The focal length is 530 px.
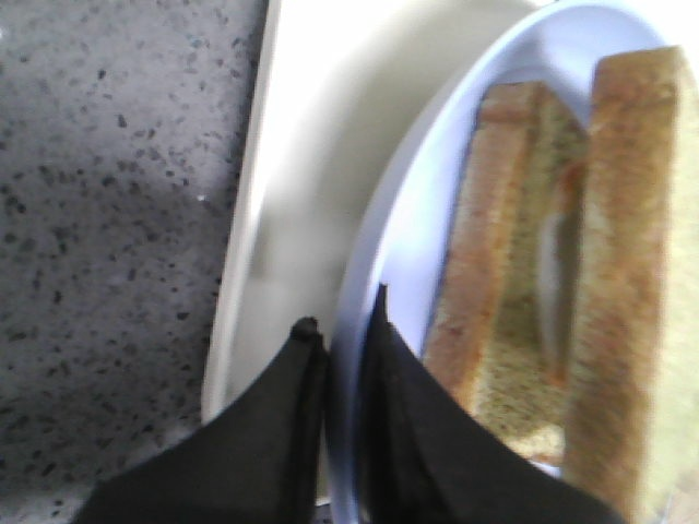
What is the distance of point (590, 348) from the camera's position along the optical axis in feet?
0.460

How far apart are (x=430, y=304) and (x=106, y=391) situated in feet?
0.295

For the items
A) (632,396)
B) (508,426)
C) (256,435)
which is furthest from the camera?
(508,426)

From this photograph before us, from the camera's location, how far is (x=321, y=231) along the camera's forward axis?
0.161 m

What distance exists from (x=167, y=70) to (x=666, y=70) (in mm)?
122

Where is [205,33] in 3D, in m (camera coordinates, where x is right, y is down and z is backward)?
(-0.035, -0.050, -0.132)

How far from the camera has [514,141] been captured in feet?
0.512

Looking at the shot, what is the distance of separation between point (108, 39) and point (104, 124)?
0.018m

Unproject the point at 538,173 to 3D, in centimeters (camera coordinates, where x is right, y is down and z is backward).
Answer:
(5.6, -1.9, -16.0)

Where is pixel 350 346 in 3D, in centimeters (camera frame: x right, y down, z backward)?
(0.0, 2.2, -10.6)

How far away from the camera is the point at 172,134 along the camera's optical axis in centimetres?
12.8

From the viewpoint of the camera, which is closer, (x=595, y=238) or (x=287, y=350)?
(x=287, y=350)

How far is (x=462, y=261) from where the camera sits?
0.161 metres

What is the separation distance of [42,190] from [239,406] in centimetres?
6.7

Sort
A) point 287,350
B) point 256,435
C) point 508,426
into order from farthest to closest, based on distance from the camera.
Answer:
point 508,426, point 287,350, point 256,435

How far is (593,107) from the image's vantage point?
14.8cm

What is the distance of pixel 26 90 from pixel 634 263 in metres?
0.141

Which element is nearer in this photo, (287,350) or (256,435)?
(256,435)

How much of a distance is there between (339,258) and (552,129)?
0.075m

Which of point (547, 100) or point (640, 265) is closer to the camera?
point (640, 265)

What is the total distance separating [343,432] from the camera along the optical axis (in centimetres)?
10.4

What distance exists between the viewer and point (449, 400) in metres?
0.084

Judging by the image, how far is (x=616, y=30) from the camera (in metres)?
0.168
